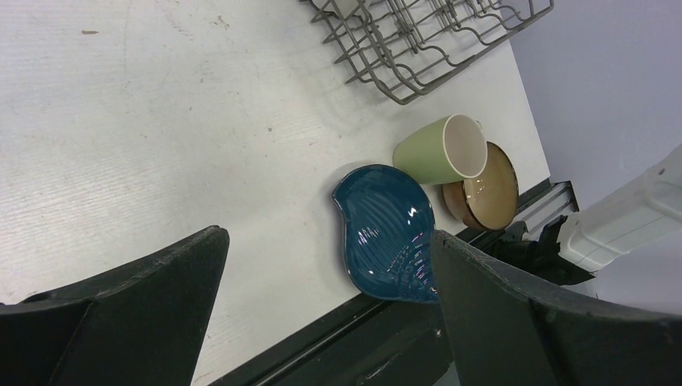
Vertical direction in the photo, the brown bowl near (482, 199) to the dish rack near (410, 42): up.
For it to be horizontally centred in the picture, the brown bowl near (482, 199) would have to travel to the left.
In image terms, the vertical direction the pale green mug must move to reach the dish rack near (410, 42) is up.
